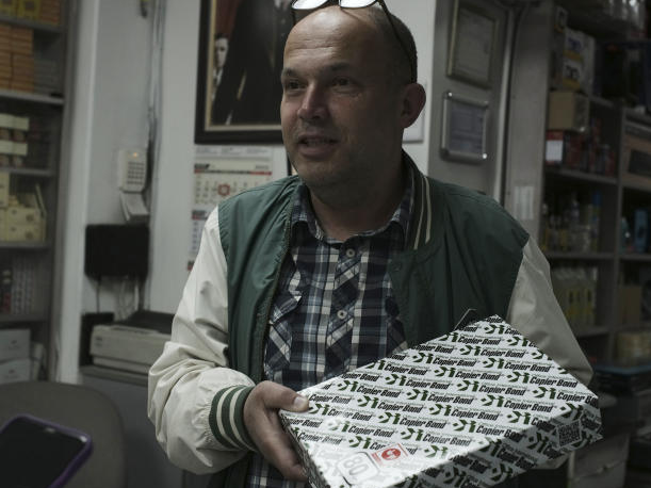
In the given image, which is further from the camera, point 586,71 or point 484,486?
point 586,71

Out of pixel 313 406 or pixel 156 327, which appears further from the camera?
pixel 156 327

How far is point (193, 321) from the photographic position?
1536 mm

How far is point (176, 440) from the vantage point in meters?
1.43

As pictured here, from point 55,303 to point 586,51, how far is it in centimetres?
263

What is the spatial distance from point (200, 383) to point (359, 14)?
0.66 meters

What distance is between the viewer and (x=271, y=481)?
4.85 feet

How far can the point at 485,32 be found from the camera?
3.38m

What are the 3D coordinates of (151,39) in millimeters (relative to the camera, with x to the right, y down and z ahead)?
(-805, -945, 4057)

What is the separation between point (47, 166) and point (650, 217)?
121 inches

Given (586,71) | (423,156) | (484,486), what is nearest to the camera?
(484,486)

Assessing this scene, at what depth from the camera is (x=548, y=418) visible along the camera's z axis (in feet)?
3.88

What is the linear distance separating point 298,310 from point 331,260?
11 centimetres

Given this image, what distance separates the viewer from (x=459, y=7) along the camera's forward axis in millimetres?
3222

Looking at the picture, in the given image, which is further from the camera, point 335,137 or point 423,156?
point 423,156

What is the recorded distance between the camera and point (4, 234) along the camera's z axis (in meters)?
3.89

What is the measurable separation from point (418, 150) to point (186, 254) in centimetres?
124

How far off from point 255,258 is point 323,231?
13 cm

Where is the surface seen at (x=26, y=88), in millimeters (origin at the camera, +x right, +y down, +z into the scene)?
(-1339, -693, 3915)

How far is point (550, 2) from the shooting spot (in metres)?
3.53

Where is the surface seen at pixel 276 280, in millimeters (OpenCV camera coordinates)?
(-83, 62, 1500)

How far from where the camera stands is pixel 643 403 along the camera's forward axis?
358 centimetres

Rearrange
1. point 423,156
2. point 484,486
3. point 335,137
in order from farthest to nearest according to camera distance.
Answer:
point 423,156 → point 335,137 → point 484,486
